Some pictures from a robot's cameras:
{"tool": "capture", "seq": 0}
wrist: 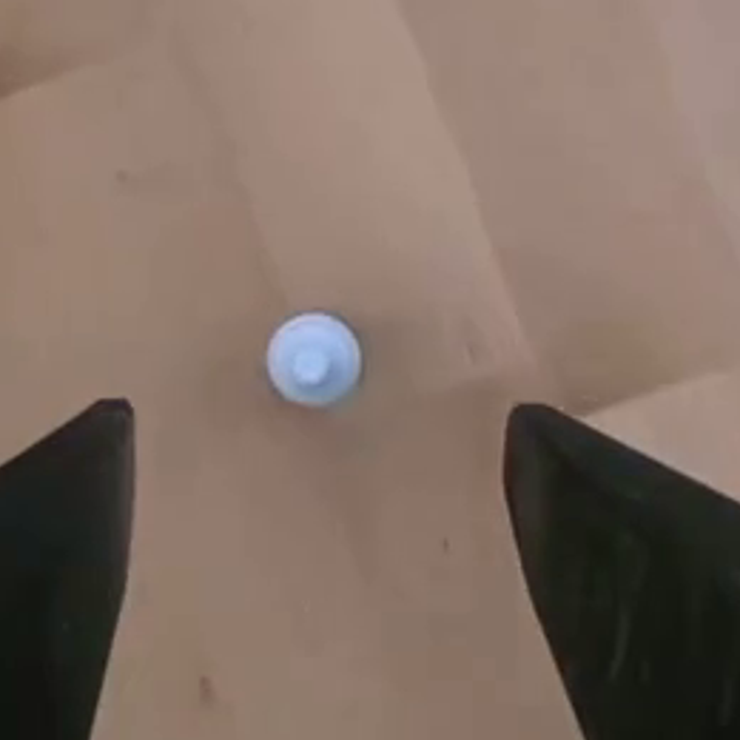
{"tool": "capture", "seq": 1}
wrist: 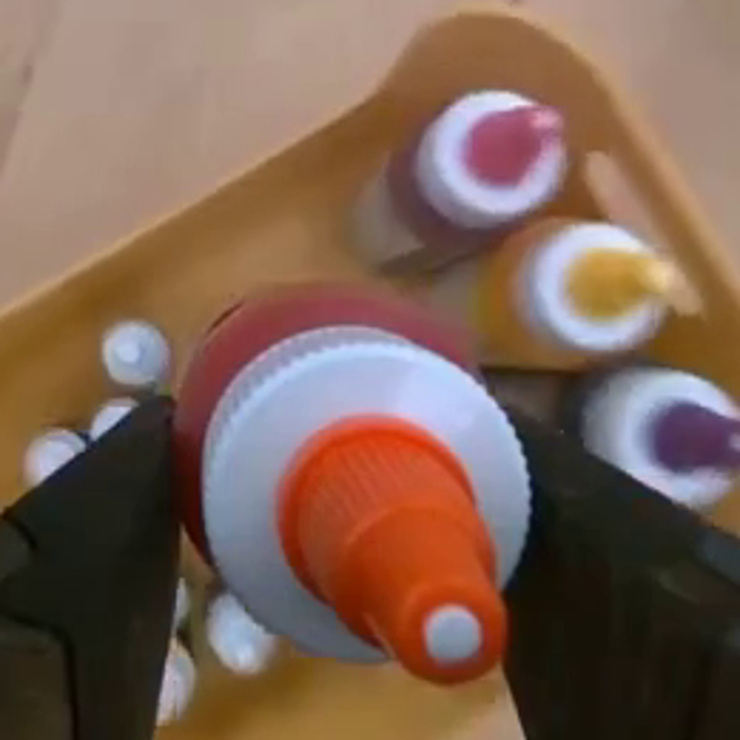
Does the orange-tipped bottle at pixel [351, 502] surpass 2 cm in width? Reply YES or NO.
YES
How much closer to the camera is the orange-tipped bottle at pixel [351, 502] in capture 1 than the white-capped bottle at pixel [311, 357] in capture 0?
10.2 cm
